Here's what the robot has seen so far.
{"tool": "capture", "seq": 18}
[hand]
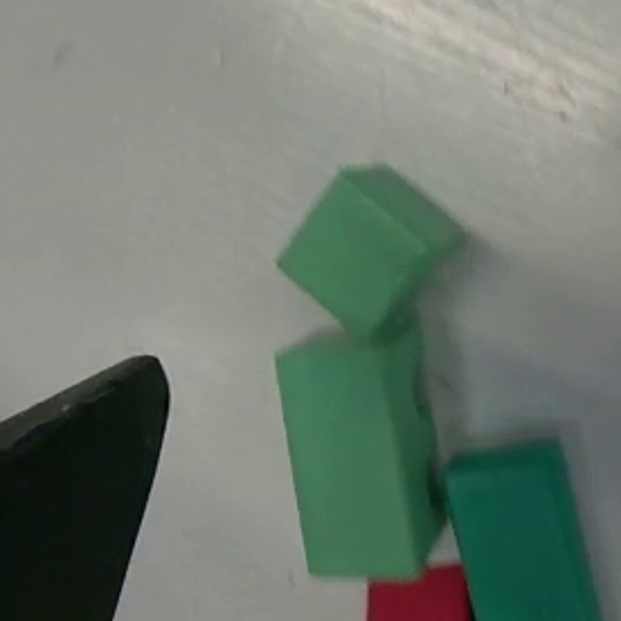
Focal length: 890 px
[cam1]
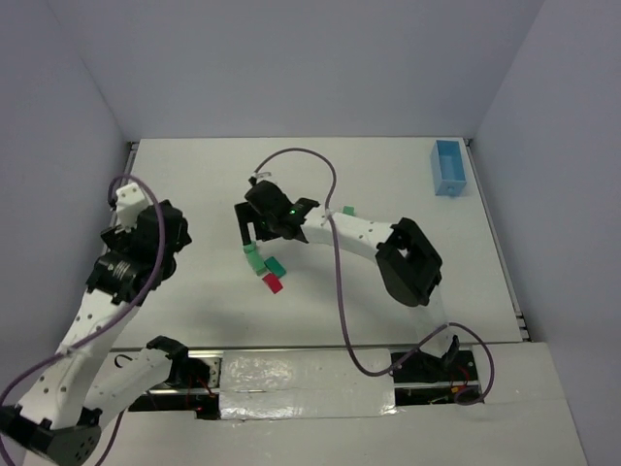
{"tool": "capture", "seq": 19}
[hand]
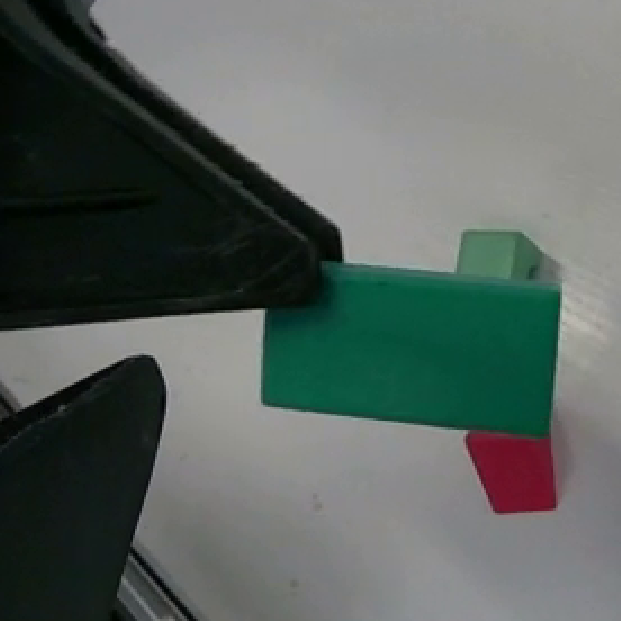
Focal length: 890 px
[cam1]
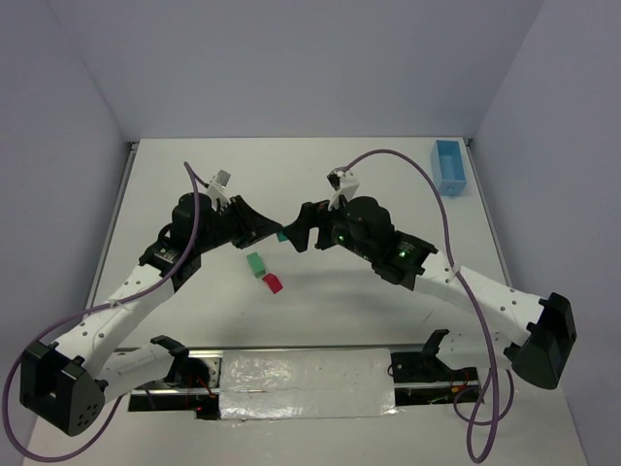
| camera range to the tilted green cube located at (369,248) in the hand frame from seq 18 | 0.204 meters |
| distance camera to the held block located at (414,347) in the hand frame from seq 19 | 0.179 meters |
